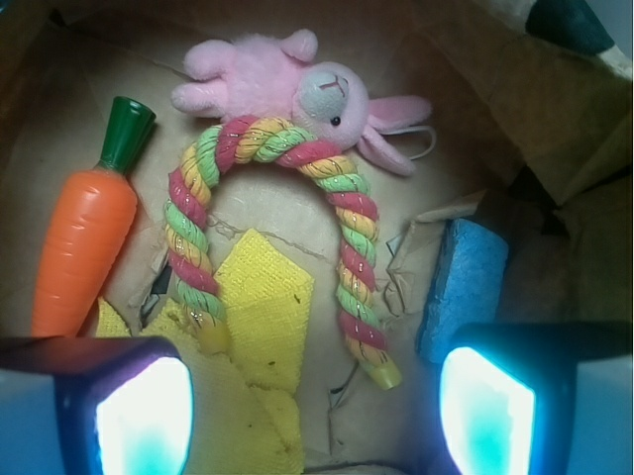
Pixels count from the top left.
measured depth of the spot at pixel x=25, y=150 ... 146mm.
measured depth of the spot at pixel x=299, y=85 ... 129mm.
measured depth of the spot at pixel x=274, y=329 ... 152mm.
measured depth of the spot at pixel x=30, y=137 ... 146mm.
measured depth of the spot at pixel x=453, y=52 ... 119mm.
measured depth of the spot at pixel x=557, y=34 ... 67mm.
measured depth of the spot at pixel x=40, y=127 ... 147mm.
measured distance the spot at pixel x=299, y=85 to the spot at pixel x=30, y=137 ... 132mm.
